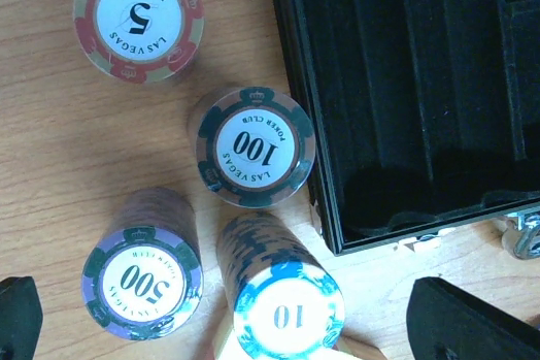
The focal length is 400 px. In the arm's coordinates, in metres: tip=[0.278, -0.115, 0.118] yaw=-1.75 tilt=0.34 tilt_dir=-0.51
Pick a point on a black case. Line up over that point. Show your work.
Black case: pixel (415, 12)
Going straight down, the gripper lands at: (199, 202)
Gap right in the image ≈ 0.101 m
Gap up in the image ≈ 0.091 m
Image right, in the arm's axes = (cos(yaw), sin(yaw)) = (cos(-1.75), sin(-1.75)) = (-0.178, -0.984)
Image up, in the arm's axes = (-sin(yaw), cos(yaw)) = (0.984, -0.178)
Move = gap right × image right + gap up × image up = 0.101 × (-0.178, -0.984) + 0.091 × (0.984, -0.178) = (0.072, -0.116) m
Target = tip + move = (0.278, -0.115) + (0.072, -0.116) = (0.350, -0.231) m
Length of the move = √(0.072² + (-0.116)²) = 0.137 m
Lined up before moving (within 0.02 m)? 0.137 ≥ 0.02, so no
